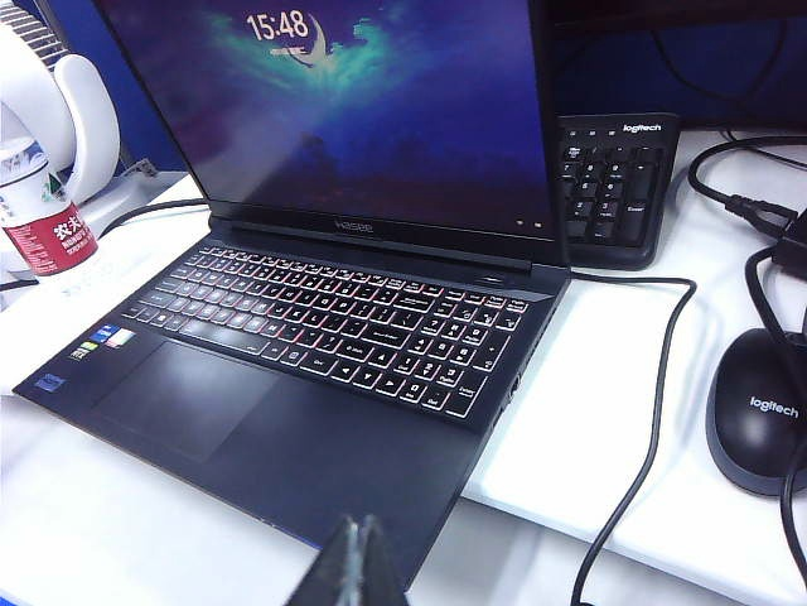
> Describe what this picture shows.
A black Hasee laptop sits on a white desk with a Logitech keyboard and mouse, some black cables, and a bottle with a red label around it.
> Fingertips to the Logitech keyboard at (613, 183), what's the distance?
41.1 centimetres
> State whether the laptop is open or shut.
Open
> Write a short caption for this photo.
Black laptop on a cluttered white desk
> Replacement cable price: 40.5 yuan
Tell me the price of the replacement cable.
The replacement cable costs 40.5 yuan.
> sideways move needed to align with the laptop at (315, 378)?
5.9 centimetres to the left
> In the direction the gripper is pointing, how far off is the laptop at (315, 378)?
23.5 centimetres
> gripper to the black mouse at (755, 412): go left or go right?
right
